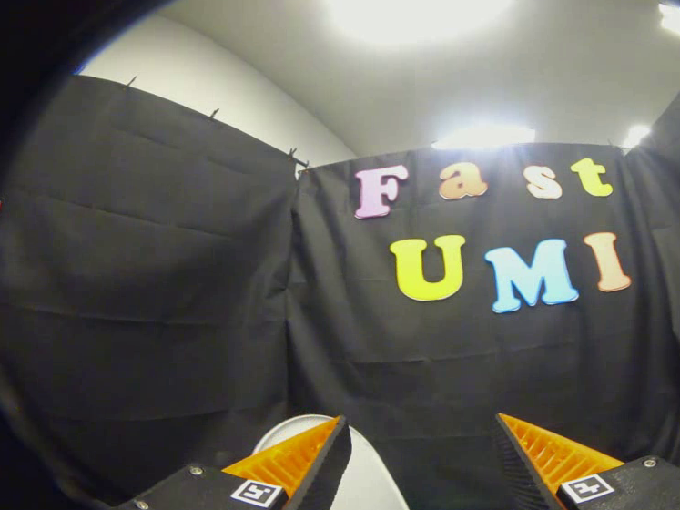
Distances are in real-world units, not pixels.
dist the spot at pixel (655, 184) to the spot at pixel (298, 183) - 190.9 centimeters
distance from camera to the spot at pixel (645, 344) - 65.2 centimeters
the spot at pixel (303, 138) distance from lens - 248.9 centimeters
